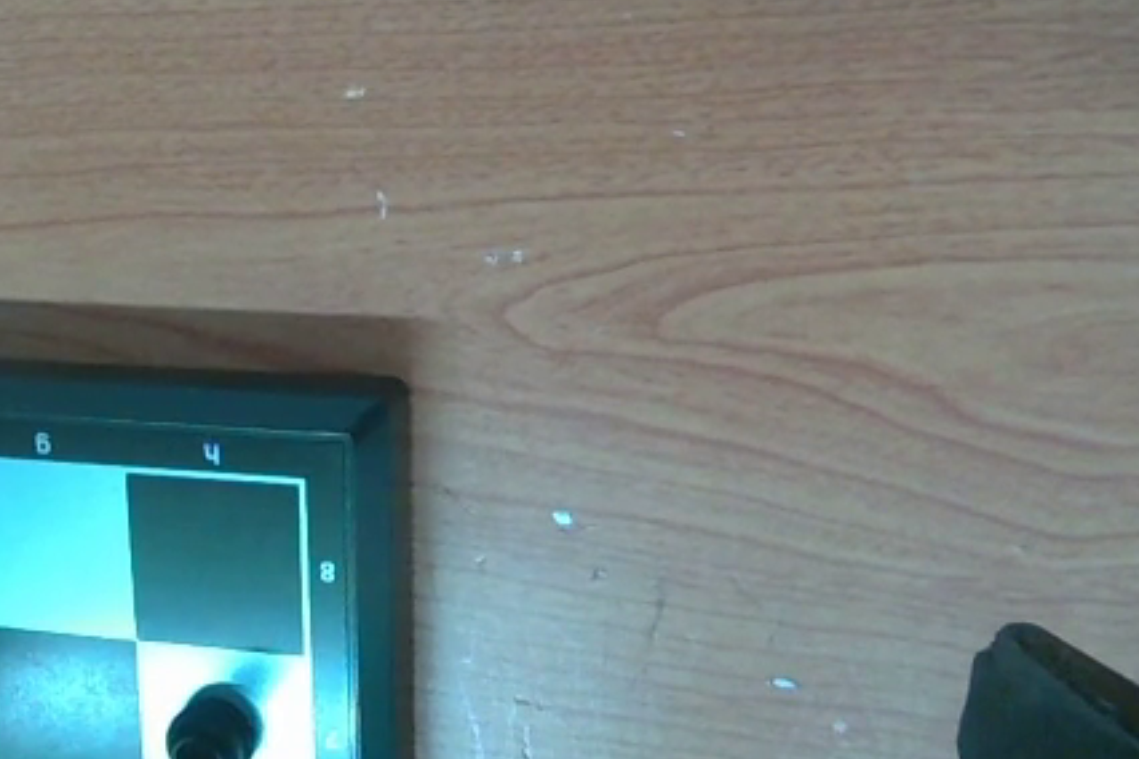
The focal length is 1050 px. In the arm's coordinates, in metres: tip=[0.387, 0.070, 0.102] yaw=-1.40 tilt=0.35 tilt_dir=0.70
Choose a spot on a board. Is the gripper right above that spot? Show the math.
Board: at (129, 541)
Spot straight below the gripper: (568, 416)
Gap right in the picture ≈ -0.075 m
Gap up in the picture ≈ -0.023 m
Picture right, in the arm's axes = (cos(yaw), sin(yaw)) = (cos(-1.40), sin(-1.40)) = (0.170, -0.985)
Picture up, in the arm's axes = (-sin(yaw), cos(yaw)) = (0.985, 0.170)
Move = gap right × picture right + gap up × picture up = -0.075 × (0.170, -0.985) + (-0.023) × (0.985, 0.170) = (-0.035, 0.070) m
Goal = tip + move = (0.387, 0.070) + (-0.035, 0.070) = (0.352, 0.140) m
Distance to move = √((-0.035)² + 0.070²) = 0.078 m
Lined up (within 0.02 m)? 0.078 ≥ 0.02, so no
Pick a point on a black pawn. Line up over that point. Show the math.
Black pawn: at (220, 728)
Spot straight below the gripper: (568, 416)
Gap right in the picture ≈ -0.057 m
Gap up in the picture ≈ -0.054 m
Picture right, in the arm's axes = (cos(yaw), sin(yaw)) = (cos(-1.40), sin(-1.40)) = (0.170, -0.985)
Picture up, in the arm's axes = (-sin(yaw), cos(yaw)) = (0.985, 0.170)
Move = gap right × picture right + gap up × picture up = -0.057 × (0.170, -0.985) + (-0.054) × (0.985, 0.170) = (-0.063, 0.047) m
Goal = tip + move = (0.387, 0.070) + (-0.063, 0.047) = (0.324, 0.117) m
Distance to move = √((-0.063)² + 0.047²) = 0.079 m
Lined up before moving (within 0.02 m)? 0.079 ≥ 0.02, so no
